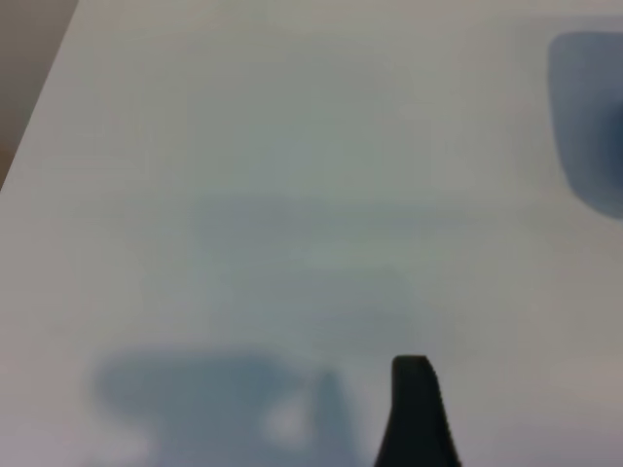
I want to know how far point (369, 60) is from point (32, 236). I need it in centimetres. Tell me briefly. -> Point (369, 60) and point (32, 236) are 23.0 cm apart.
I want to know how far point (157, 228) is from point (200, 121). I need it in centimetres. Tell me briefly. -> Point (157, 228) and point (200, 121) are 7.7 cm apart.
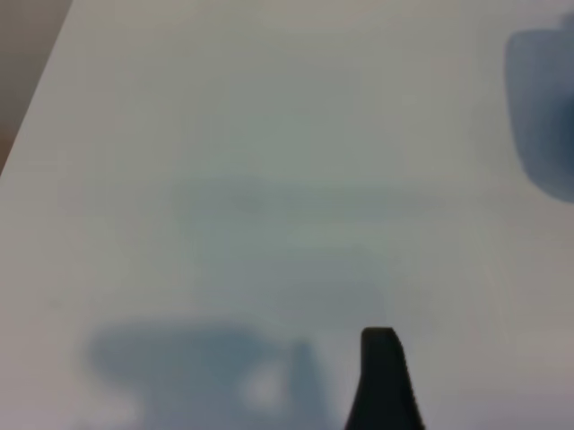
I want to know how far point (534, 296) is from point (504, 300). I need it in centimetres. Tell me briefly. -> Point (534, 296) and point (504, 300) are 1.7 cm apart.
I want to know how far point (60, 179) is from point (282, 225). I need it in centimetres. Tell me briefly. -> Point (60, 179) and point (282, 225) are 13.9 cm apart.
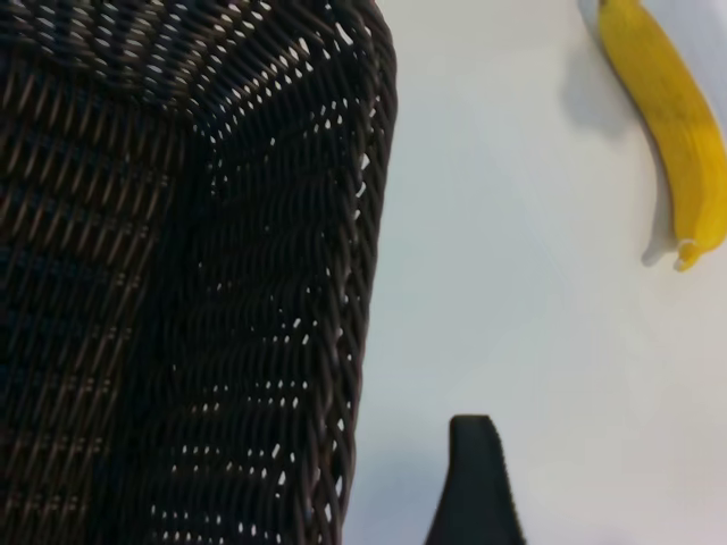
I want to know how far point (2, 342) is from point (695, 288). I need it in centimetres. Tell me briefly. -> Point (2, 342) and point (695, 288) are 43.7 cm apart.
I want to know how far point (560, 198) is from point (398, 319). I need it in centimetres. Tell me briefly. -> Point (560, 198) and point (398, 319) are 14.9 cm apart.
